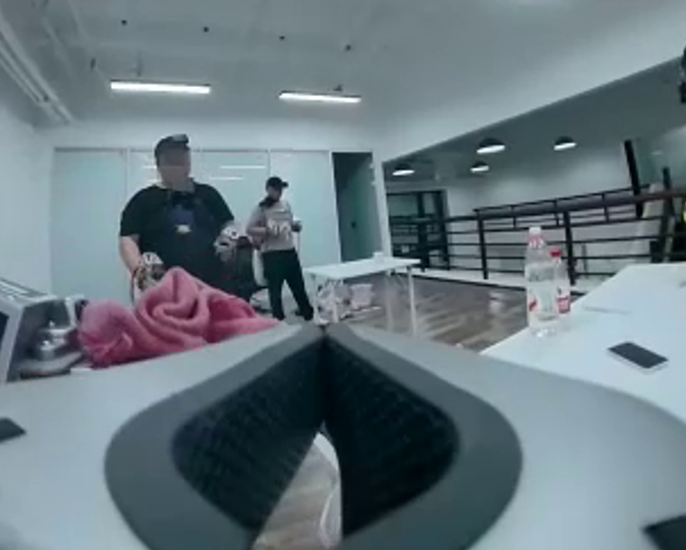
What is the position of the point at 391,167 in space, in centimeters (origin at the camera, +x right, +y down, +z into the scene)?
(85.0, -178.4, 557.5)

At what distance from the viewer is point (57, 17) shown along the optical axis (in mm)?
2260

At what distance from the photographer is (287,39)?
369.2 cm

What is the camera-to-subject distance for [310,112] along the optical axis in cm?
504.3

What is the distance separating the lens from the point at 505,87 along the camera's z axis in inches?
133.02

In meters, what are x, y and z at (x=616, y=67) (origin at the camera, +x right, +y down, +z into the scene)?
(2.645, -1.684, 2.306)

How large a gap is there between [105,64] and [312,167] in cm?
347.2

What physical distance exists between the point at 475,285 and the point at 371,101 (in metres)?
3.584

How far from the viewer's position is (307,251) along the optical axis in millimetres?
5352

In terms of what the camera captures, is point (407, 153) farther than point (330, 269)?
Yes

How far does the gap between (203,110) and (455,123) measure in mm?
3673

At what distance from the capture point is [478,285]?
4585mm

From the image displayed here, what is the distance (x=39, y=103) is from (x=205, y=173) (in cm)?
238.3

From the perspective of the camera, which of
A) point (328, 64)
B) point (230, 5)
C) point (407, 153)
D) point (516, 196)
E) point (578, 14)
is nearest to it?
point (578, 14)

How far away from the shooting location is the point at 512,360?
2.758 ft

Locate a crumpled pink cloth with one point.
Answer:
(173, 319)

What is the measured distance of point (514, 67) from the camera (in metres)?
3.176
